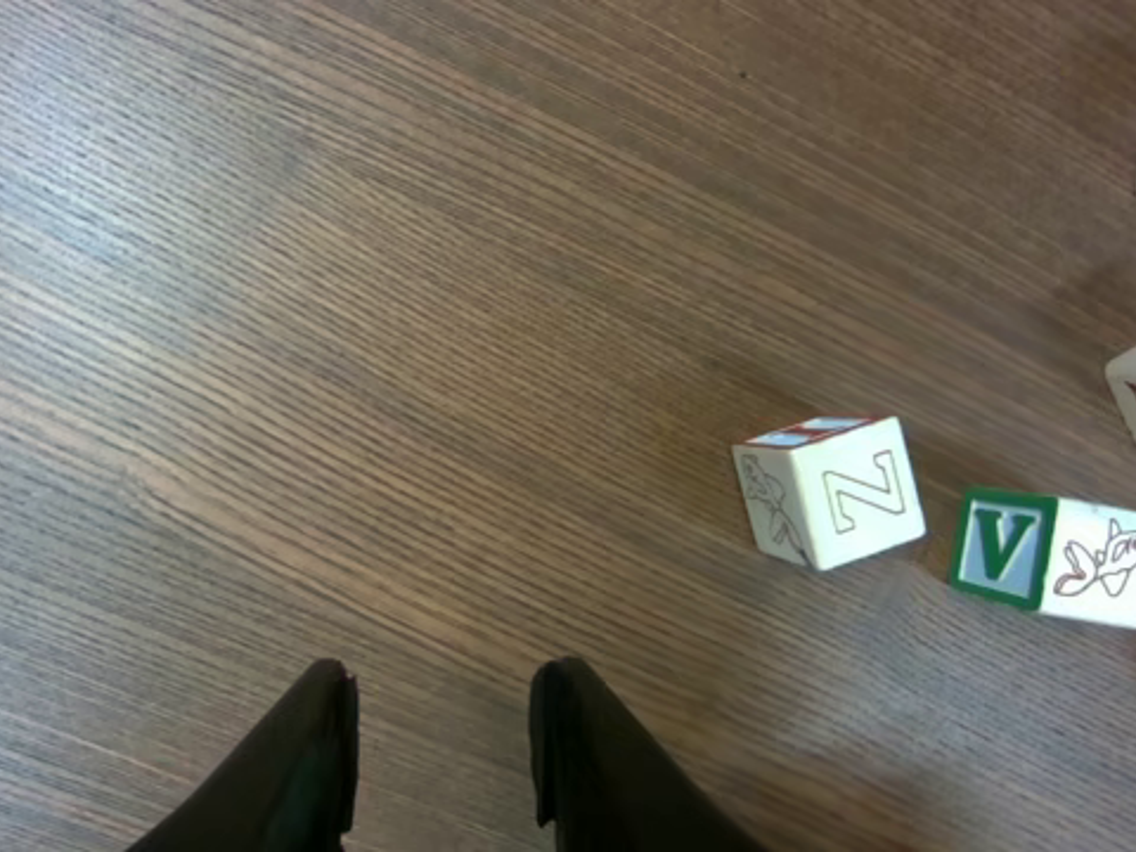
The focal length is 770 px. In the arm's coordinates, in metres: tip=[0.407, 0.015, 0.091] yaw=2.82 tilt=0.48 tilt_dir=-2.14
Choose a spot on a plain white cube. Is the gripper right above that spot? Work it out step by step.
Plain white cube: pixel (824, 472)
Spot straight below the gripper: (401, 562)
Error right in the picture ≈ 0.098 m
Error up in the picture ≈ 0.025 m
Picture right, in the arm's axes = (cos(yaw), sin(yaw)) = (cos(2.82), sin(2.82)) = (-0.949, 0.316)
Picture up, in the arm's axes = (-sin(yaw), cos(yaw)) = (-0.316, -0.949)
Move = error right × picture right + error up × picture up = 0.098 × (-0.949, 0.316) + 0.025 × (-0.316, -0.949) = (-0.101, 0.007) m
Target = tip + move = (0.407, 0.015) + (-0.101, 0.007) = (0.306, 0.022) m
Length of the move = √((-0.101)² + 0.007²) = 0.101 m
Lined up (within 0.02 m)? 0.101 ≥ 0.02, so no
